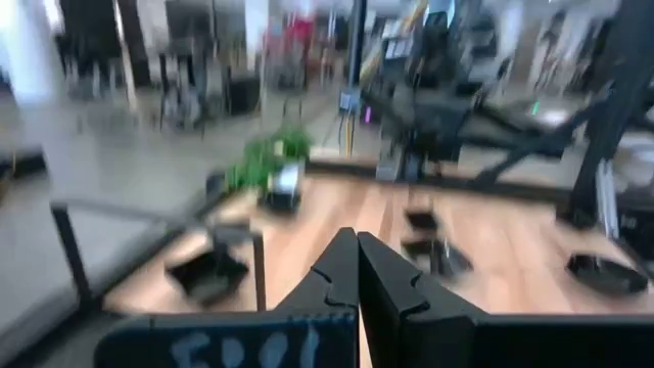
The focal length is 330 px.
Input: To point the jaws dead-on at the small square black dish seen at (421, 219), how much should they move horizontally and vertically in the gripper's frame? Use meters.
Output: Right: 0.129 m, then down: 0.164 m
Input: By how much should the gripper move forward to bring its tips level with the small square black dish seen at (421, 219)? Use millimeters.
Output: About 364 mm
